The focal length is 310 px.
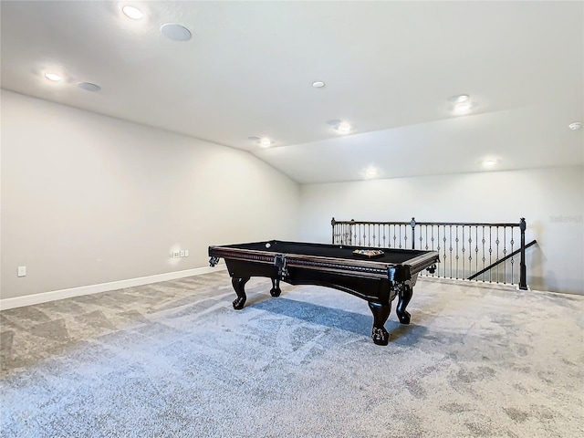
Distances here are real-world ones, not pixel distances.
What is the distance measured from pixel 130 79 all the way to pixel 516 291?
5676 mm

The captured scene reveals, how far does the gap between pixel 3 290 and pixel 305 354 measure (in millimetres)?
3749

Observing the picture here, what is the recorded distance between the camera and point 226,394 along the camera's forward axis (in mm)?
1853

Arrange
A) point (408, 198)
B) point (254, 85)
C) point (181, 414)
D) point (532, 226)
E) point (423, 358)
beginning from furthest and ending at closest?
point (408, 198), point (532, 226), point (254, 85), point (423, 358), point (181, 414)

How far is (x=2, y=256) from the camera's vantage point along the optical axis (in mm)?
3623

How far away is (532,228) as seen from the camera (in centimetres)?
574

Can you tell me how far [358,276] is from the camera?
2.54 meters

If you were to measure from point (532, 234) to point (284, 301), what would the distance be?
5032mm

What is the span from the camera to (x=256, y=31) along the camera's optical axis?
2408 millimetres

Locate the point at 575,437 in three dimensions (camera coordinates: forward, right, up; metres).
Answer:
(1.47, 1.36, -1.05)

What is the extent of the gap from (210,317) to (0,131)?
130 inches

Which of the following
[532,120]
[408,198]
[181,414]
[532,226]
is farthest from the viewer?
[408,198]

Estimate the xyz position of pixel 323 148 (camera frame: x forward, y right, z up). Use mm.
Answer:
(6238, 643, 1444)

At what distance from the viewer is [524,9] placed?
6.88ft

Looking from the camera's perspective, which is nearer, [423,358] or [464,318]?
[423,358]

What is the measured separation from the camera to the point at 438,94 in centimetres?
359

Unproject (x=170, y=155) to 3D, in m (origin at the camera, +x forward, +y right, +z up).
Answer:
(5.32, -2.12, 1.11)

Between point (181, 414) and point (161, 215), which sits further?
point (161, 215)

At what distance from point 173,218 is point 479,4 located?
493cm

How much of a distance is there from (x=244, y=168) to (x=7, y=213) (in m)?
4.03

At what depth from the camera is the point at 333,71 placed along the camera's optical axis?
306 centimetres

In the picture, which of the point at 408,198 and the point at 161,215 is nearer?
the point at 161,215

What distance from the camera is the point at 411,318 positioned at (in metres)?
3.20
